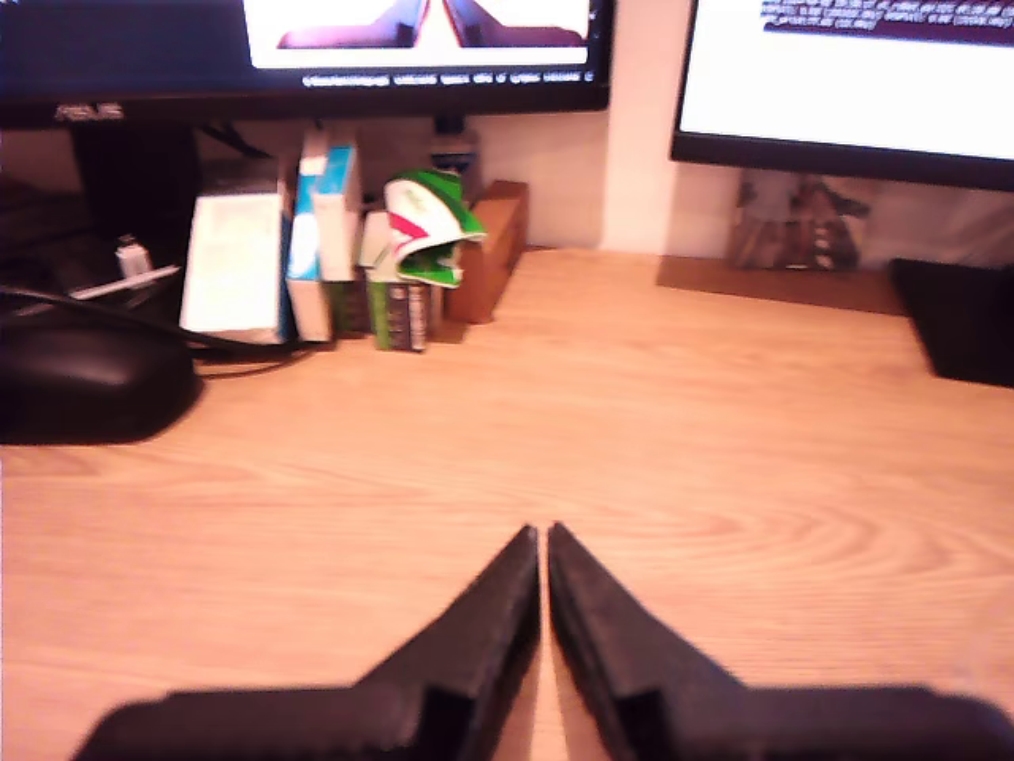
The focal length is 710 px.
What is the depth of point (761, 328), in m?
0.497
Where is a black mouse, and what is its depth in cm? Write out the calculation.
Position in the image: (89, 381)
Endpoints: (101, 322), (101, 443)
Apparent span = 443 − 322 = 121 px
Physical span ≈ 6.3 cm
Depth = focal length × physical span ÷ apparent span = 710 × 6.3 ÷ 121 = 37.0 cm
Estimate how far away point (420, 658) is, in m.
0.086
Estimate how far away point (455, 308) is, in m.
0.484
